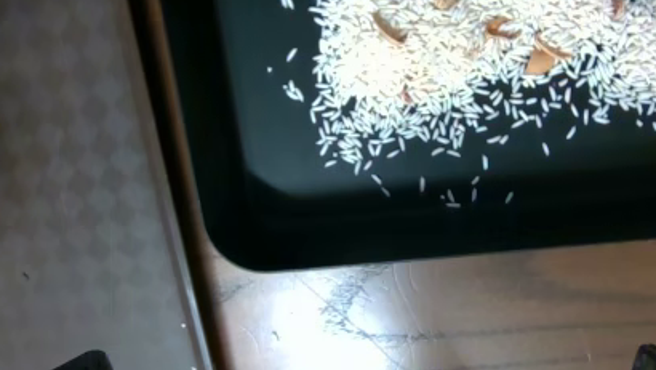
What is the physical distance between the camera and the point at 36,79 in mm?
260

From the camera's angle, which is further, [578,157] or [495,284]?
[495,284]

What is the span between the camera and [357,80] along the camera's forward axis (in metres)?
0.240

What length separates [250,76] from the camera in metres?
0.247

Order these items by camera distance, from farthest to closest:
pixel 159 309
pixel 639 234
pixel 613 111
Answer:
pixel 159 309 > pixel 613 111 > pixel 639 234

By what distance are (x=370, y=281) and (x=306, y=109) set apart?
93 mm

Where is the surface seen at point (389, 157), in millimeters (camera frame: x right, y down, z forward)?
(30, -13, 248)

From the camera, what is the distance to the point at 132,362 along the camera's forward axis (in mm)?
292

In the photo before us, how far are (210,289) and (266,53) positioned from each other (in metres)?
0.125

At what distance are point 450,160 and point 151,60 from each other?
5.88 inches

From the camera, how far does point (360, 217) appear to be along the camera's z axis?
256 mm

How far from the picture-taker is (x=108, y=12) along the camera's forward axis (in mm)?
248

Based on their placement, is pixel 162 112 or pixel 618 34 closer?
pixel 618 34

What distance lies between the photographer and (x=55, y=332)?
29.3cm

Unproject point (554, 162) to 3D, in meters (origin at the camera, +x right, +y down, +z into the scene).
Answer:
(0.107, -0.011, 0.239)

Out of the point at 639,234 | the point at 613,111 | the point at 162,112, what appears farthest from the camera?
the point at 162,112

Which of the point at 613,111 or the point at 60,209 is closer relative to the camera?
the point at 613,111

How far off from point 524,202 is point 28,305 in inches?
10.57

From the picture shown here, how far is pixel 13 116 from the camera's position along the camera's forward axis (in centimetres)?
26.6

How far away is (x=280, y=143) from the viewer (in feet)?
0.829

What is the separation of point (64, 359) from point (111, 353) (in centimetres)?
2.8

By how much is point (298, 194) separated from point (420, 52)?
3.50 inches

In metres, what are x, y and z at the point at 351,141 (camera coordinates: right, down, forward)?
(0.011, -0.020, 0.248)
